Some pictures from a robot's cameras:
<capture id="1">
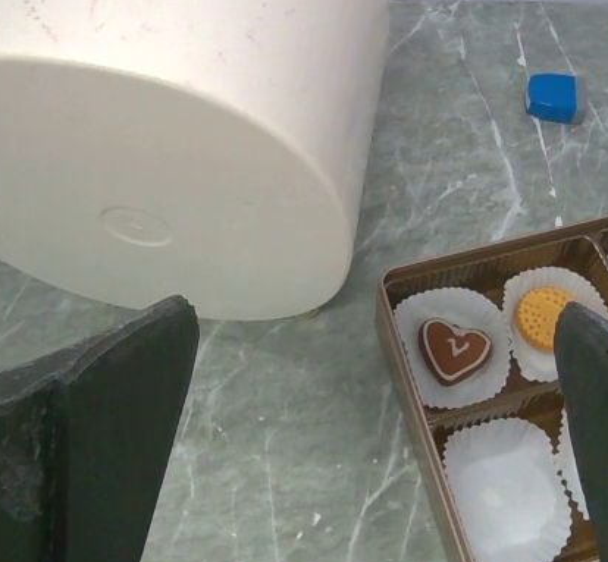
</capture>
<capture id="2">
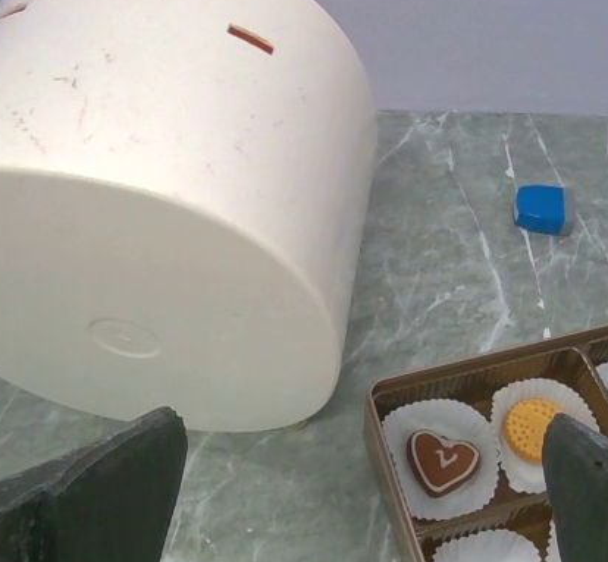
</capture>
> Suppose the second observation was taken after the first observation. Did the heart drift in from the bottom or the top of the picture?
the top
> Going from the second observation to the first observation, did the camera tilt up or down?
down
